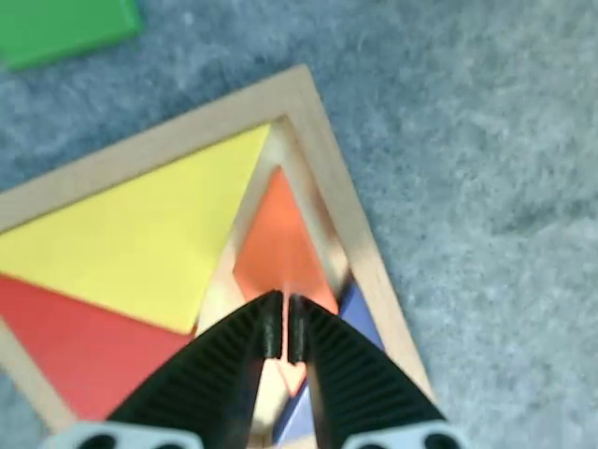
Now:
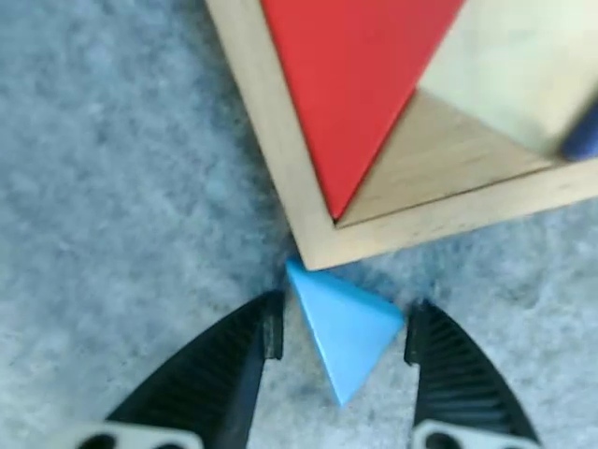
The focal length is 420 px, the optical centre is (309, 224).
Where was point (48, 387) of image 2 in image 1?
out of view
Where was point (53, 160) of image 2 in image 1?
out of view
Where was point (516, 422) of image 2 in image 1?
on the gripper
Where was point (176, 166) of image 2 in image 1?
out of view
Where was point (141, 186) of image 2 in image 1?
out of view
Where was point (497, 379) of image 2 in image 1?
on the gripper
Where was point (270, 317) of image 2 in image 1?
on the gripper
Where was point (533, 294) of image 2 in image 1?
out of view
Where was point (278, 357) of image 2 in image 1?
on the gripper
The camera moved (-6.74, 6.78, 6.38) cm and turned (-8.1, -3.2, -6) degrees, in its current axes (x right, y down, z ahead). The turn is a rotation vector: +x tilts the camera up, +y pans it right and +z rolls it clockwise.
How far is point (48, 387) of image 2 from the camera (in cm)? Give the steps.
Same point in image 1: out of view, so can't triangulate
Depth by eye ≈ 13.2 cm
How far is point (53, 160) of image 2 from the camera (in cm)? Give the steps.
Same point in image 1: out of view, so can't triangulate
Depth by eye ≈ 10.1 cm
